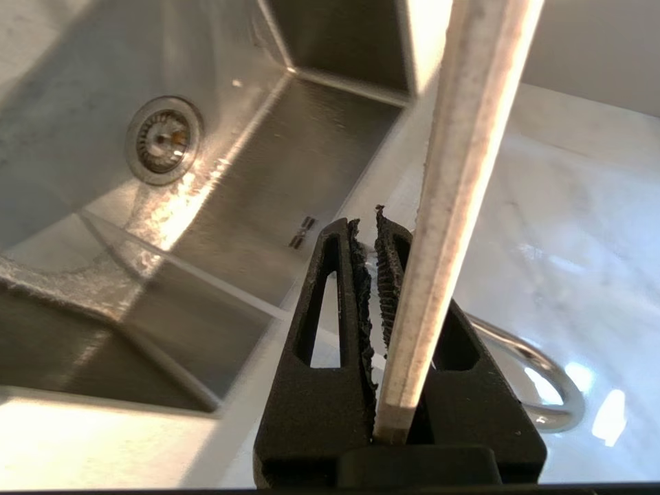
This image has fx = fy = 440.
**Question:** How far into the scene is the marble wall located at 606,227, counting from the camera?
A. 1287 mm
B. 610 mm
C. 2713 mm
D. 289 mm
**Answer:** B. 610 mm

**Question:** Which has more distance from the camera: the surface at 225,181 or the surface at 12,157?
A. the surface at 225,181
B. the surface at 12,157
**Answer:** A. the surface at 225,181

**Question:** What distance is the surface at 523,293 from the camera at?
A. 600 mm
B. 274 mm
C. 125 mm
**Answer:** A. 600 mm

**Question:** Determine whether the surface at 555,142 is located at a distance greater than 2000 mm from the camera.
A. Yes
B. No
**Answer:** B. No

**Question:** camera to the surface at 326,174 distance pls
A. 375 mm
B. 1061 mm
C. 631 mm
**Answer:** C. 631 mm

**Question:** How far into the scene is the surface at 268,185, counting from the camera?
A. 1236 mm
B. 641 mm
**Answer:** B. 641 mm

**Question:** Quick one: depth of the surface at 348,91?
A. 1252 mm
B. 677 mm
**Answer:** B. 677 mm

